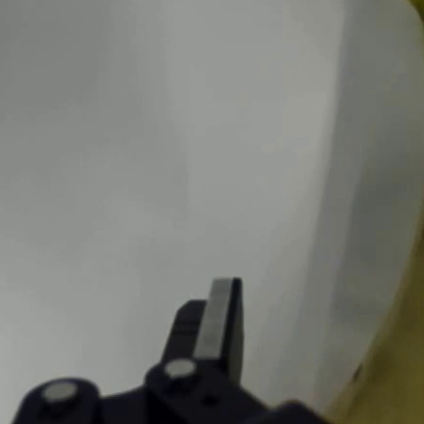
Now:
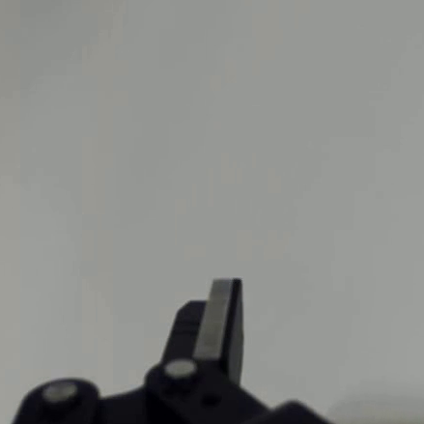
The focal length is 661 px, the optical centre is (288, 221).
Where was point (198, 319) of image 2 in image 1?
on the gripper
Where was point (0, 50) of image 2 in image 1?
out of view
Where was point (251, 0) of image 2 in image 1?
[331, 145]
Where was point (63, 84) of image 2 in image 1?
[60, 370]
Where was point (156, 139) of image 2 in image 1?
out of view
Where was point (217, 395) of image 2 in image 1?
on the gripper
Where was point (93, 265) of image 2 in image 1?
out of view
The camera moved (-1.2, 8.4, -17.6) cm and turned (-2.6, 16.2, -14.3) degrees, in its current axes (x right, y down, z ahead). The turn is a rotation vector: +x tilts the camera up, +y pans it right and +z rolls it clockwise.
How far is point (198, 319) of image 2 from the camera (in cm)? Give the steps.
Match in image 1: it moves with the camera, so can't triangulate
Depth ~ 13.8 cm
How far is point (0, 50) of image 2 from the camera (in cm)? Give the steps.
Match in image 1: out of view, so can't triangulate
Depth ~ 34.6 cm
